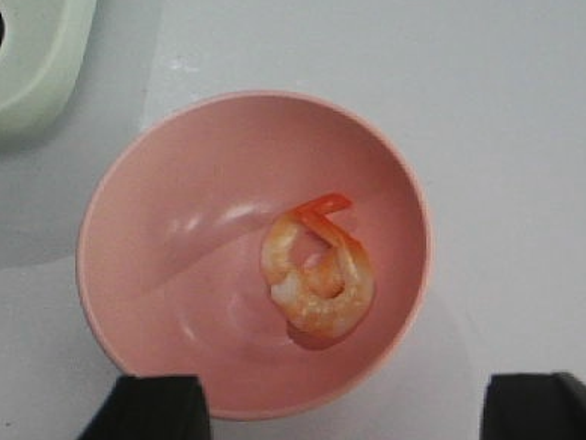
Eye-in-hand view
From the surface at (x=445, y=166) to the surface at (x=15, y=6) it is 20.9 cm.
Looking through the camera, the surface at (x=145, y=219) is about 31.5 cm away.
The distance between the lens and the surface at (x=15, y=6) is 33.9 cm.
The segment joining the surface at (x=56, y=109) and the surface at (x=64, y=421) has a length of 13.7 cm.
